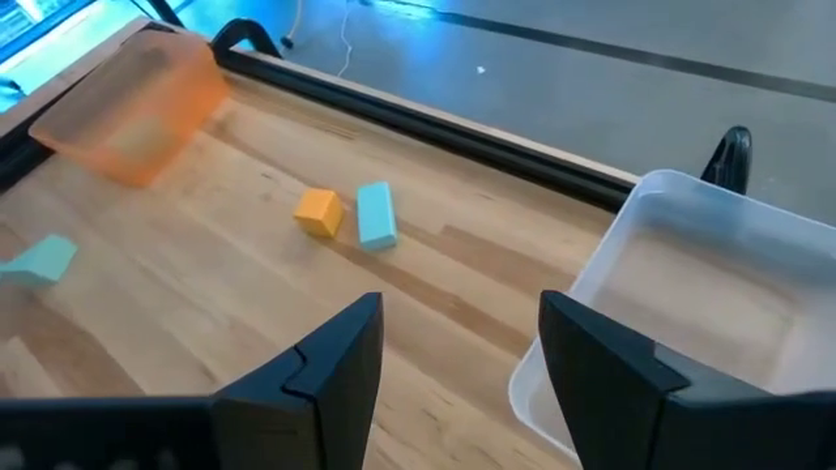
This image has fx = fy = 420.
1. Is the pale teal block at (375, 213) left or right of the fingertips from this viewpoint? Format: JSON
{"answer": "left"}
2. Hey, can you tell whether the gripper is left or right of the orange block at (318, 214) in this picture? Format: JSON
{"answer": "right"}
